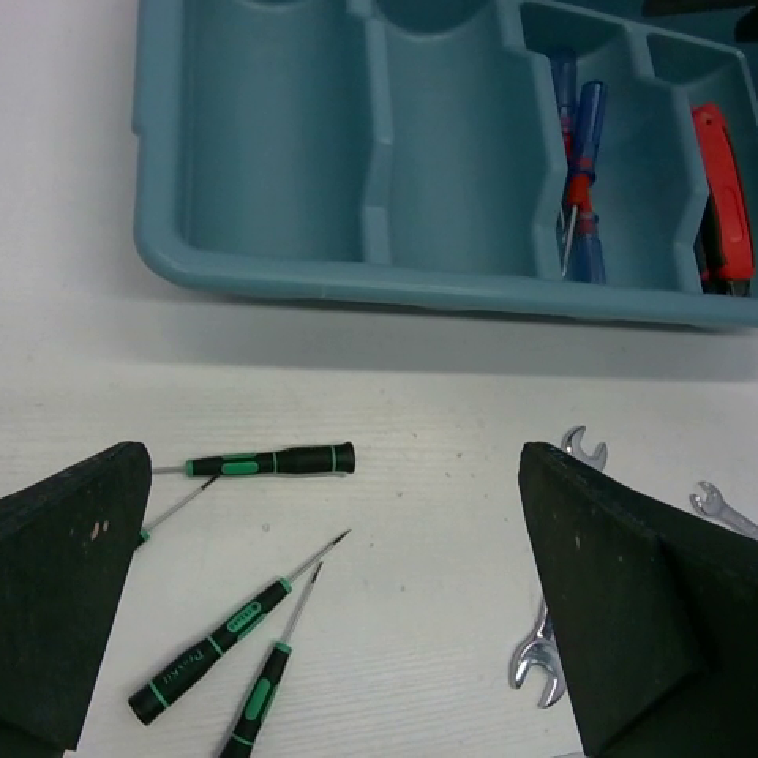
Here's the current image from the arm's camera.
Input: how far forward along the tool axis is the precision screwdrivers at (218, 640) relative to the finger tips
Use millimetres.
Output: 20
Input: Give the lateral move that would center the gripper on the precision screwdrivers at (218, 640). Use millimetres. Use signs: + is right.
Output: -67
